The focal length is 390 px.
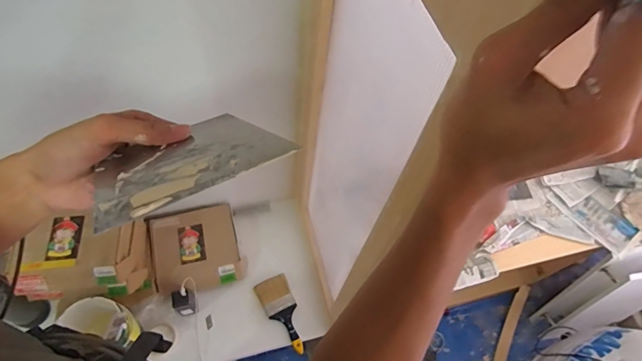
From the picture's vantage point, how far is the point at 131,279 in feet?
3.678

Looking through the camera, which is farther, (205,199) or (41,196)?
(205,199)

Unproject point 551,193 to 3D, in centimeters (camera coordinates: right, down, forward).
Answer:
(92.1, 5.2, 155.1)

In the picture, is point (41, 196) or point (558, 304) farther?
point (558, 304)

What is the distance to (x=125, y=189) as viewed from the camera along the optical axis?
26.1 centimetres

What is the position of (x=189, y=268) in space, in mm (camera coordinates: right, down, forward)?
(-432, 289, 1273)

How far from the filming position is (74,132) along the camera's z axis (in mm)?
282

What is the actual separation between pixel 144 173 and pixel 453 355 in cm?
211.9

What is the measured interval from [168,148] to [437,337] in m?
2.054

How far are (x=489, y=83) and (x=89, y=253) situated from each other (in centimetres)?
113.9

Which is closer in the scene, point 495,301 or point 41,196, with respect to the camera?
point 41,196

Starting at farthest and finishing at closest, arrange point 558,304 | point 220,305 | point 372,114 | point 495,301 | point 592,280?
point 495,301, point 558,304, point 592,280, point 220,305, point 372,114

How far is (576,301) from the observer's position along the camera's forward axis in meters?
1.826

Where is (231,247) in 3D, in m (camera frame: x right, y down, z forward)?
(-0.304, 0.225, 1.308)

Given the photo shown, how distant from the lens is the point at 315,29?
805 millimetres

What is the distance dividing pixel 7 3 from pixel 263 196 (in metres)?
0.944

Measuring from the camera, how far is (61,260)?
3.370ft

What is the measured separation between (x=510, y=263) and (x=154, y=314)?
1277mm

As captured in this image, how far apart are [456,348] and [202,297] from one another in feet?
4.644

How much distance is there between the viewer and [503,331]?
7.042 feet

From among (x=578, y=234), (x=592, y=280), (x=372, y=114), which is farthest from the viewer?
(x=592, y=280)

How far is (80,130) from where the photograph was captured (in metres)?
0.282

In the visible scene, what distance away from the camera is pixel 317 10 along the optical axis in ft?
2.512
